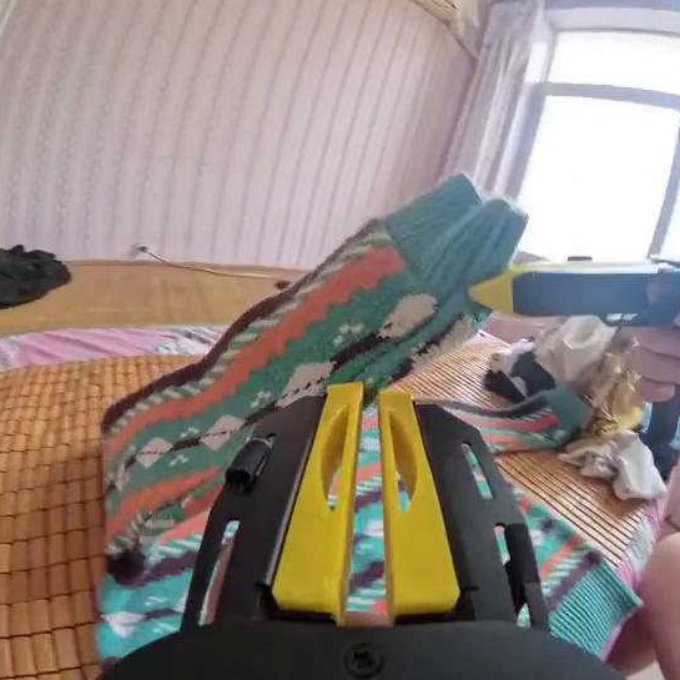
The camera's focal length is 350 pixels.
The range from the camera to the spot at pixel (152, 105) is 134 cm.
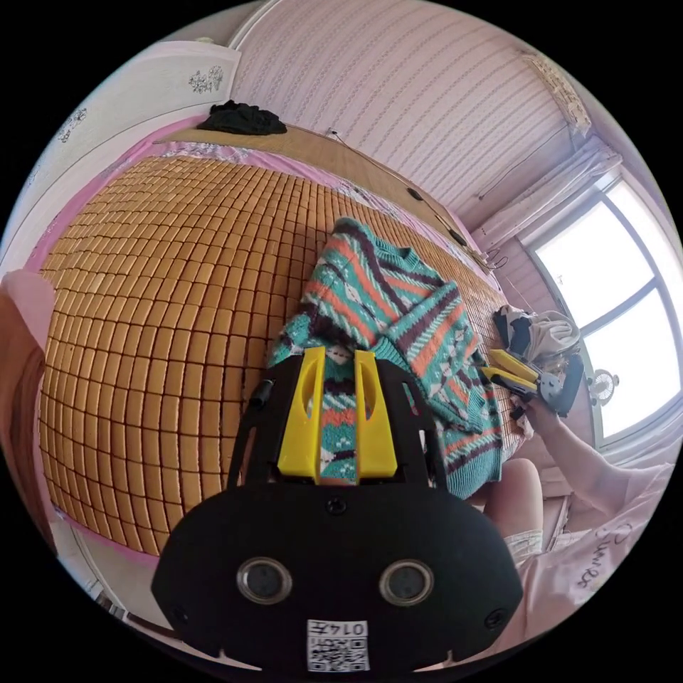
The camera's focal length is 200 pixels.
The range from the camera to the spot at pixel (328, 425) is 25 cm.
